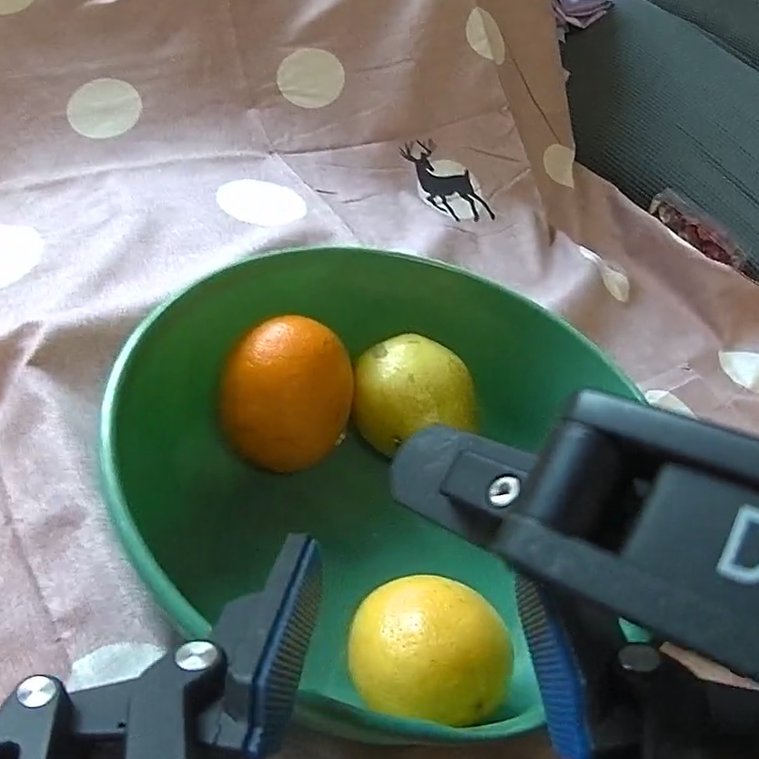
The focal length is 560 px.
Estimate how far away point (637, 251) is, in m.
0.565
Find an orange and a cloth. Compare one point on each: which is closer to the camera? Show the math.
Orange: at (285, 400), depth ≈ 20.2 cm
Cloth: at (72, 96), depth ≈ 34.4 cm
Comparison: 20.2 < 34.4
Closer: orange
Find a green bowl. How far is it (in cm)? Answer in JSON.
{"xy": [204, 523], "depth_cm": 19.1}
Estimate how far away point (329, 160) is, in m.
0.455
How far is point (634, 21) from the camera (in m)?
0.628
